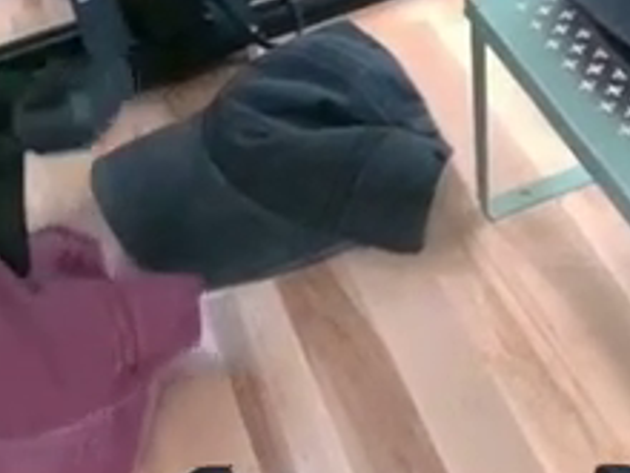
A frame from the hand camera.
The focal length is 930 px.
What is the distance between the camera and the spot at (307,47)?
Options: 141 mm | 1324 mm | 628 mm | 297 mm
628 mm

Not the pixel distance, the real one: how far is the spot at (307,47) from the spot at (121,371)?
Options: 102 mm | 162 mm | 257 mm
257 mm

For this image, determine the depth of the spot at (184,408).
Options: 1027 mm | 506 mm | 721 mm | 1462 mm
506 mm

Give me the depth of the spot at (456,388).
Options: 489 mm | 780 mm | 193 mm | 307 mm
489 mm

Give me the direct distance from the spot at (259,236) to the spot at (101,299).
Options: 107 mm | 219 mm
107 mm

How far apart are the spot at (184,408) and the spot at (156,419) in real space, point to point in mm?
17 mm

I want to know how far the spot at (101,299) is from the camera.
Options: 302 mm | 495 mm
495 mm

